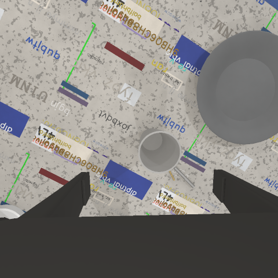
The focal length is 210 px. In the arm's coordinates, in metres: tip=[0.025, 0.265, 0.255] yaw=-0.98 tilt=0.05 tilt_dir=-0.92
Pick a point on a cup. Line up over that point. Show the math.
Cup: at (159, 150)
Where the gripper would land: (133, 123)
Error right in the picture ≈ 0.056 m
Error up in the picture ≈ -0.059 m
Picture right, in the arm's axes = (cos(yaw), sin(yaw)) = (cos(-0.98), sin(-0.98)) = (0.557, -0.830)
Picture up, in the arm's axes = (-sin(yaw), cos(yaw)) = (0.830, 0.557)
Move = error right · picture right + error up · picture up = 0.056 · (0.557, -0.830) + (-0.059) · (0.830, 0.557) = (-0.018, -0.079) m
New position = tip + move = (0.025, 0.265) + (-0.018, -0.079) = (0.007, 0.186) m
Length of the move = √((-0.018)² + (-0.079)²) = 0.081 m
Lined up already (within 0.02 m)? 0.081 ≥ 0.02, so no
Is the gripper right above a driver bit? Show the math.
Driver bit: at (184, 177)
Where the gripper would land: (133, 123)
Error right in the picture ≈ 0.118 m
Error up in the picture ≈ -0.129 m
Picture right, in the arm's axes = (cos(yaw), sin(yaw)) = (cos(-0.98), sin(-0.98)) = (0.557, -0.830)
Picture up, in the arm's axes = (-sin(yaw), cos(yaw)) = (0.830, 0.557)
Move = error right · picture right + error up · picture up = 0.118 · (0.557, -0.830) + (-0.129) · (0.830, 0.557) = (-0.041, -0.170) m
New position = tip + move = (0.025, 0.265) + (-0.041, -0.170) = (-0.016, 0.095) m
Length of the move = √((-0.041)² + (-0.170)²) = 0.175 m
Lined up (within 0.02 m)? 0.175 ≥ 0.02, so no
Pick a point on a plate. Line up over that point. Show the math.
Plate: at (250, 87)
Where the gripper would land: (133, 123)
Error right in the picture ≈ 0.260 m
Error up in the picture ≈ 0.076 m
Picture right, in the arm's axes = (cos(yaw), sin(yaw)) = (cos(-0.98), sin(-0.98)) = (0.557, -0.830)
Picture up, in the arm's axes = (-sin(yaw), cos(yaw)) = (0.830, 0.557)
Move = error right · picture right + error up · picture up = 0.260 · (0.557, -0.830) + 0.076 · (0.830, 0.557) = (0.208, -0.173) m
New position = tip + move = (0.025, 0.265) + (0.208, -0.173) = (0.233, 0.092) m
Length of the move = √(0.208² + (-0.173)²) = 0.271 m
Lined up already (within 0.02 m)? 0.271 ≥ 0.02, so no
